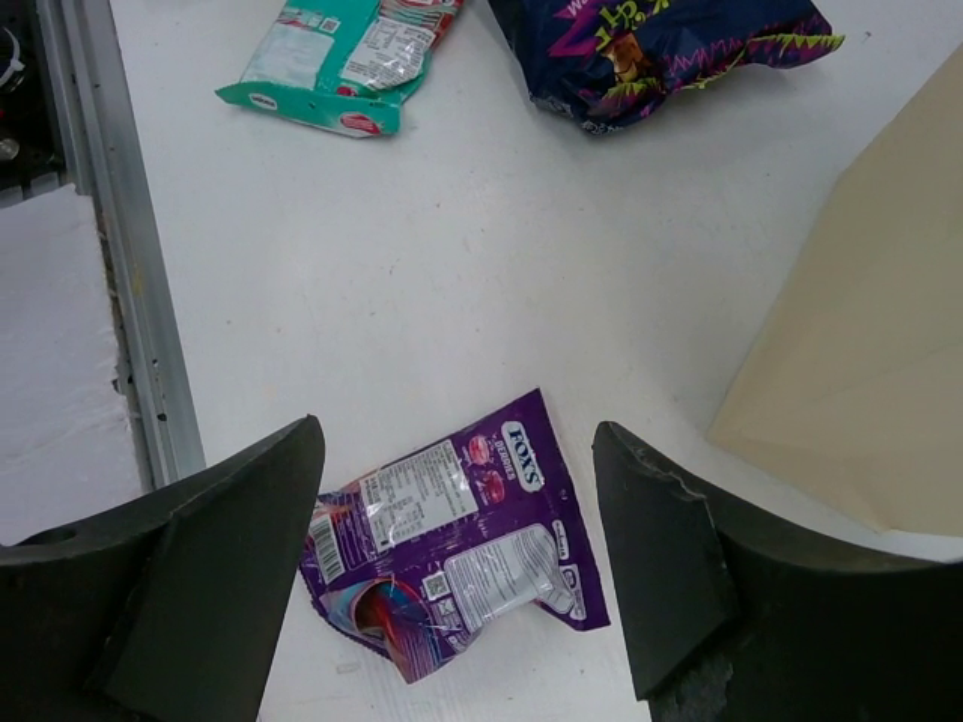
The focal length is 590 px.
Does the metal rail at (x=136, y=301) sit on the left-hand side of the gripper in this picture? (Y/N) Y
How far does the arm still need to advance before the fingertips are even with the small purple packet at (x=452, y=557)? 4.0 cm
How far in the gripper's pointing direction does the large purple packet at (x=662, y=45) lie beyond the fingertips? 29.8 cm
